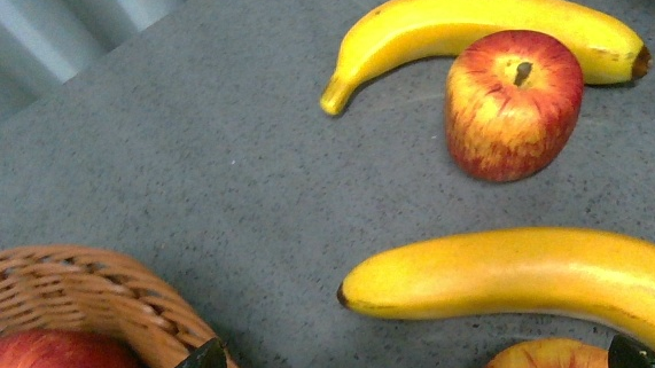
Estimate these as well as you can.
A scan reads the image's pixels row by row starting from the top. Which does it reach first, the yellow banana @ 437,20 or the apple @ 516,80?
the yellow banana

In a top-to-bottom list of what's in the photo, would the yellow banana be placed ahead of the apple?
yes

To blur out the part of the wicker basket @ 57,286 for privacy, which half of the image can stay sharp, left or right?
right

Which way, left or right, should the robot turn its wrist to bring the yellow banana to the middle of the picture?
right

